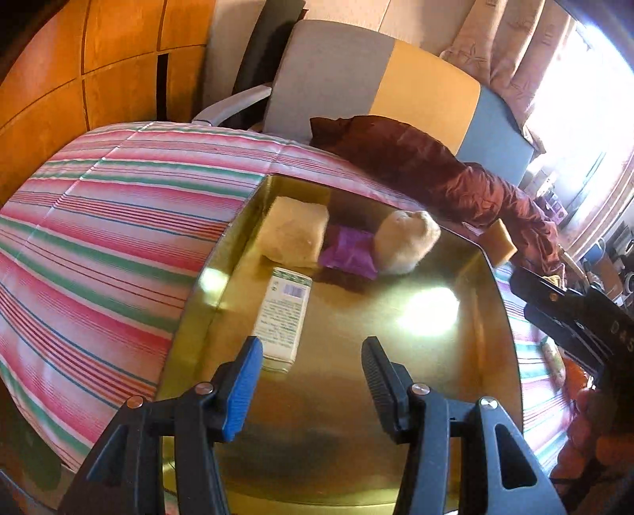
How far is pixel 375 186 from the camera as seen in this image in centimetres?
35.6

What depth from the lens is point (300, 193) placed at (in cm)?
23.8

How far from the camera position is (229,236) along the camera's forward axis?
17.8 cm

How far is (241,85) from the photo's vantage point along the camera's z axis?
0.738 meters

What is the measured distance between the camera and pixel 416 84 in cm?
60.4

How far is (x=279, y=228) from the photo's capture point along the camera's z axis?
0.207 metres

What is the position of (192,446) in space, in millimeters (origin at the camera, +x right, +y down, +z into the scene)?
(-32, 46, 49)

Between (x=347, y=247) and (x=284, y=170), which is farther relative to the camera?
(x=284, y=170)

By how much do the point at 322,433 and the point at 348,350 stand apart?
7.1 centimetres

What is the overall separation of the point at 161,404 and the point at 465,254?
321 mm

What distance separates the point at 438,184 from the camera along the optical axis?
317mm

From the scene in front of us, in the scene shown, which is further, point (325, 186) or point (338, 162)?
point (338, 162)

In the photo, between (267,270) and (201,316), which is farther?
(267,270)

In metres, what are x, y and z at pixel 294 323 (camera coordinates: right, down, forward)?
(-0.012, 0.031, 0.163)

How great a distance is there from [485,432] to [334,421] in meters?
0.127

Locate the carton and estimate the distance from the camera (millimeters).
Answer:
(283, 317), 163 millimeters

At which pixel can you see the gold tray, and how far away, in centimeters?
[456,380], 19.3 centimeters

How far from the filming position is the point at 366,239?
0.753 ft

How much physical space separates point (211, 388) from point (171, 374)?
5.9cm
